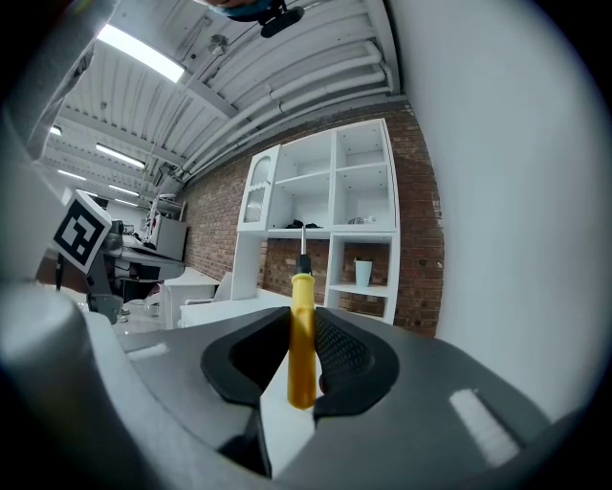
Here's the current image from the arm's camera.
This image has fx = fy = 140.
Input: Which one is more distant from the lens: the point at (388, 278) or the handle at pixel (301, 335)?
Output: The point at (388, 278).
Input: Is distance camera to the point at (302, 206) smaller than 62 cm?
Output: No.
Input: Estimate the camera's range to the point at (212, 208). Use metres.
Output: 1.89 m.
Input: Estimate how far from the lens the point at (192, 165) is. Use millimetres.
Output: 2167 mm.
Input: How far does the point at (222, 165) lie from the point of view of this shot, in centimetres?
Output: 202 cm.
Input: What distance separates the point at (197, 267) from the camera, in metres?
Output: 1.88 m.
